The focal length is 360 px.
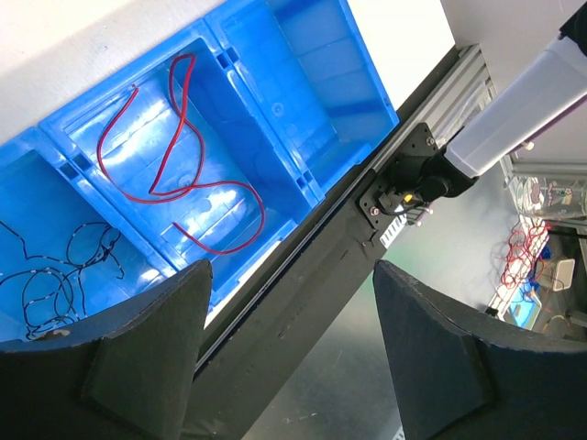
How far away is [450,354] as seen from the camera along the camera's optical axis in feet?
0.256

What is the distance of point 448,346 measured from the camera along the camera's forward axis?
0.079 meters

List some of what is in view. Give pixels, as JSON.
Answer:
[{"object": "red cable", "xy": [174, 165]}]

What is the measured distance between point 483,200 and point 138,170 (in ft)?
2.254

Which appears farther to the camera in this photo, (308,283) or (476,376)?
(308,283)

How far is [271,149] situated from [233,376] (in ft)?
1.046

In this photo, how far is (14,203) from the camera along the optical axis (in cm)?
32.7

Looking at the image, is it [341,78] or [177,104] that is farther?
[341,78]

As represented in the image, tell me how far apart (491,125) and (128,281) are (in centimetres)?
43.6

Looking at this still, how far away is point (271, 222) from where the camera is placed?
44.6 cm

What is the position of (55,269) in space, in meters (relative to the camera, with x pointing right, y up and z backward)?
(-0.238, -0.043, -0.353)

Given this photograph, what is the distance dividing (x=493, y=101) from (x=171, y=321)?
40.5 centimetres

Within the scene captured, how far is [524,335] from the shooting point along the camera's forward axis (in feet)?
0.243

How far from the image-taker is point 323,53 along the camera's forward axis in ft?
1.406

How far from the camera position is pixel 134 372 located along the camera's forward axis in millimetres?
80

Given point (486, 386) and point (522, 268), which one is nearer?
point (486, 386)

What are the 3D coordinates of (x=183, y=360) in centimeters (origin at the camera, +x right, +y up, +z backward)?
(-3.6, -4.3, -11.4)

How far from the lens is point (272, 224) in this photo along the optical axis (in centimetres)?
44.3
